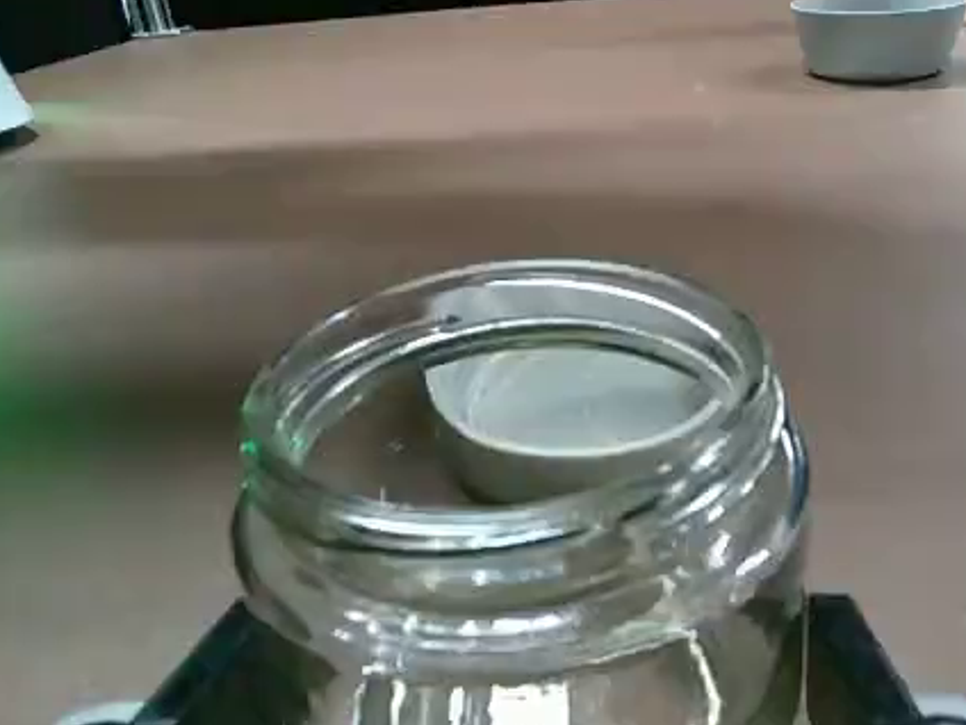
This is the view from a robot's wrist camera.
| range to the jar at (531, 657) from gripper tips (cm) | 4.6 |
